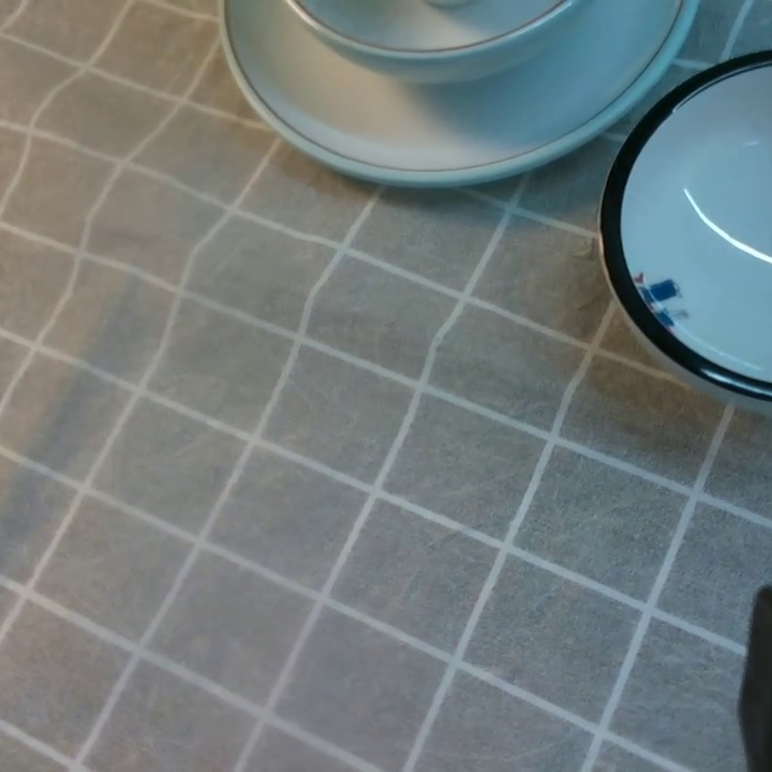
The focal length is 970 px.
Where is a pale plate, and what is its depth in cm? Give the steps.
Position in the image: (396, 132)
Opposite edges: (243, 93), (647, 93)
Size in the image = 647 − 243 = 404 px
Real size ≈ 14.9 cm
Depth = focal length × real size ÷ size in the image = 970 × 14.9 ÷ 404 = 35.8 cm
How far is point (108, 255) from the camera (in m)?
0.37
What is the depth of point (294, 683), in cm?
30.9
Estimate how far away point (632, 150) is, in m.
0.29
